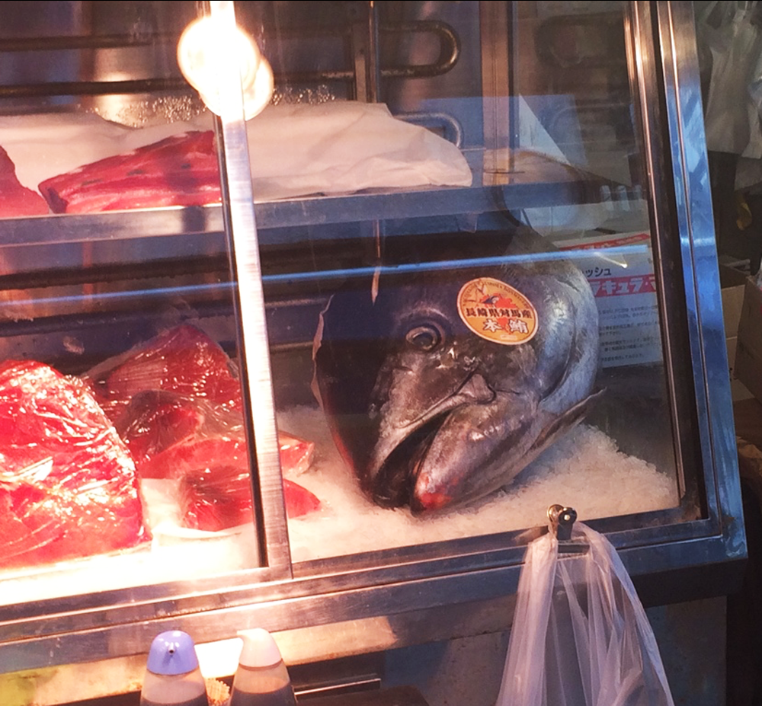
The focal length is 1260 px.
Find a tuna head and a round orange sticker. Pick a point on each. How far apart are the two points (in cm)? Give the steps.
Tuna head: at (458, 378), depth ≈ 124.5 cm
Round orange sticker: at (497, 311), depth ≈ 127.8 cm
Gap in the image plane ≈ 7.9 cm
Depth gap = 127.8 - 124.5 = 3.3 cm
Distance = √(gap in the image plane² + depth gap²) = √(7.9² + 3.3²) = 8.6 cm
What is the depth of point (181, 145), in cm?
121.5
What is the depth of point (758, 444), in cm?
142.1
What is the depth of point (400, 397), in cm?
124.4
